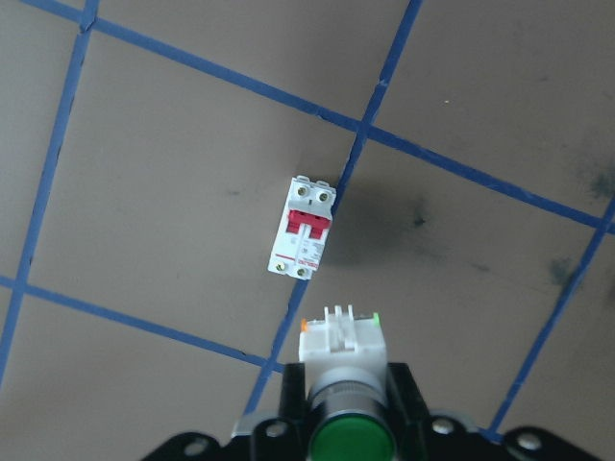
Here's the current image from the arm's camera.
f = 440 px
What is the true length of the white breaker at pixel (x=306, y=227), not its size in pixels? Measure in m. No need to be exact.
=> 0.08m.
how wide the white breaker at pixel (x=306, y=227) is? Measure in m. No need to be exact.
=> 0.04m.
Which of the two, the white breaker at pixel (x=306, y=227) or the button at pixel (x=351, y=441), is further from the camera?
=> The white breaker.
